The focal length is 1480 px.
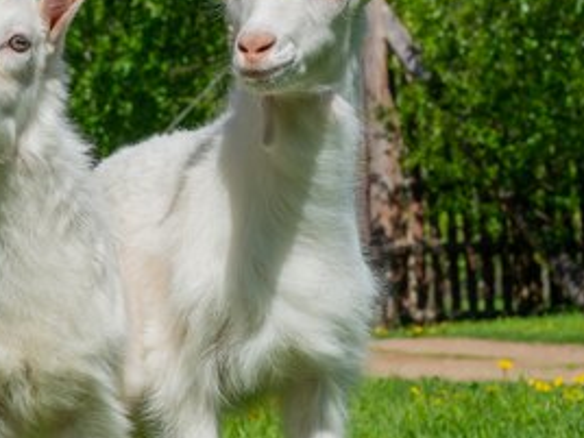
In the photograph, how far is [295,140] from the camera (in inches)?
130

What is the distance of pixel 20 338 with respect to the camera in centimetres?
298

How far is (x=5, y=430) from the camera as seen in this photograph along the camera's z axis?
3.05m

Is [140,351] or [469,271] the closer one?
[140,351]

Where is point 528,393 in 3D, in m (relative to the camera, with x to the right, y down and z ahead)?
(1.16, 0.86, 7.44)

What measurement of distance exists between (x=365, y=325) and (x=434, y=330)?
1355 centimetres

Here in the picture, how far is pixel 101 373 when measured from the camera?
119 inches

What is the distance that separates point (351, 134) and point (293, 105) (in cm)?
17

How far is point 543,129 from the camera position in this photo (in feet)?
63.4

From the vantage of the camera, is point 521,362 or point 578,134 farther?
point 578,134

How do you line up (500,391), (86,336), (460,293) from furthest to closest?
(460,293)
(500,391)
(86,336)

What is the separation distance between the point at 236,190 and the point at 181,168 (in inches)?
14.2

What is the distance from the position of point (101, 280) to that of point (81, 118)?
75.0ft

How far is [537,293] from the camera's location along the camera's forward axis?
21.8 metres

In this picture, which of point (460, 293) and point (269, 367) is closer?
point (269, 367)

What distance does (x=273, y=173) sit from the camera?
10.8 ft

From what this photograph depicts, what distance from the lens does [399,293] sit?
1976cm

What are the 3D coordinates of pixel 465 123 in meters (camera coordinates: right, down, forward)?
(2.29, -1.27, 20.04)

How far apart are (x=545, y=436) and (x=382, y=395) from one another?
89.9 inches

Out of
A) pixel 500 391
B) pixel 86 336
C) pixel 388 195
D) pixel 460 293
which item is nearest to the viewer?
pixel 86 336

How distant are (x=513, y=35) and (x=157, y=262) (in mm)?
16366

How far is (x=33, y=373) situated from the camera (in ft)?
9.75

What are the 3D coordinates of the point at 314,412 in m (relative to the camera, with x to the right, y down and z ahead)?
(0.05, 0.43, 3.29)
